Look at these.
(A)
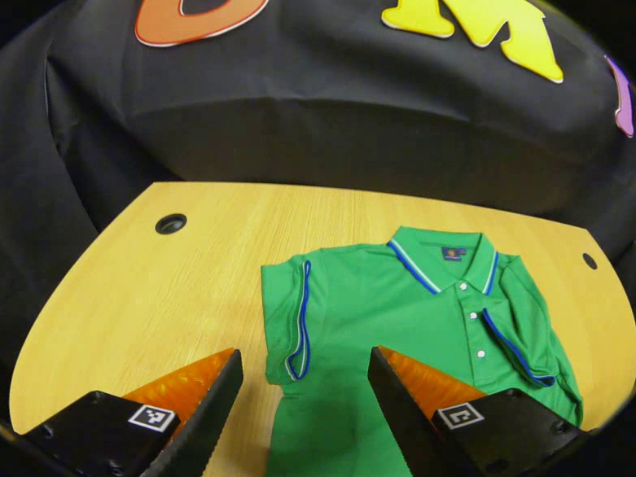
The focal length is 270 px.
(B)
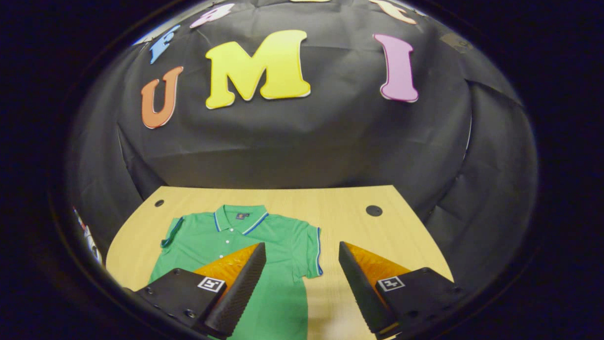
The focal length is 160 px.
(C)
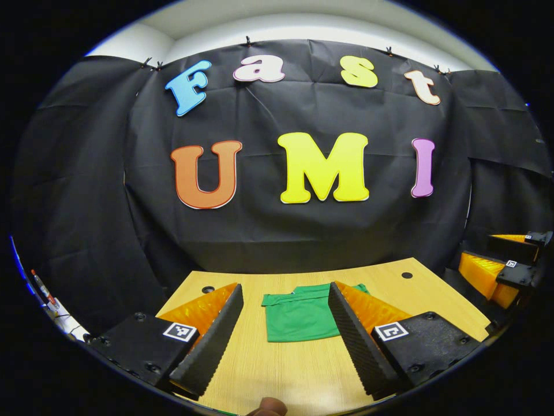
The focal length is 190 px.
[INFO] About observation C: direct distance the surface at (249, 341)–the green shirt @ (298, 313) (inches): 7.9
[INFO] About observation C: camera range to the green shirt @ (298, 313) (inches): 20.6
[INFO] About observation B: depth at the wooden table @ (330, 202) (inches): 19.8
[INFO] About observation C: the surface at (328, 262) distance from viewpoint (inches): 29.2
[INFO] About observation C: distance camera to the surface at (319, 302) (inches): 22.3
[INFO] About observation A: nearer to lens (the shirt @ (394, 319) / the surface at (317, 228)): shirt @ (394, 319)
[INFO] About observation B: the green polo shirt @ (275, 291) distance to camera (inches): 8.5
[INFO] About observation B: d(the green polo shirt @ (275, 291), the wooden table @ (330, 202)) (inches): 13.9
